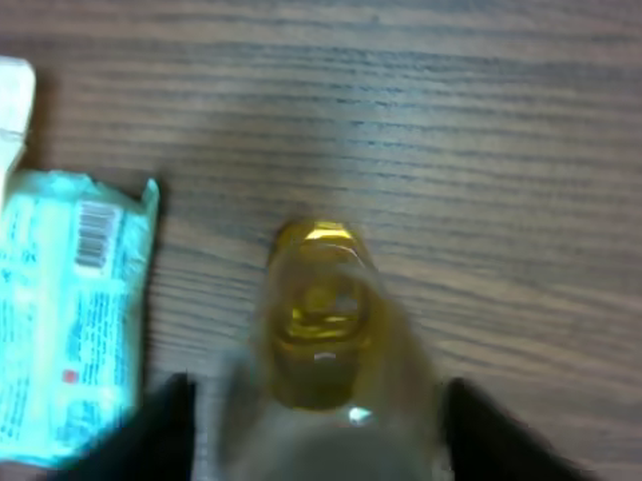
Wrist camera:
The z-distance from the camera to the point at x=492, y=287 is 20.7 cm.
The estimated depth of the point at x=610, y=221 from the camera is 20.4 cm.
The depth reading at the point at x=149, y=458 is 6.9 cm.
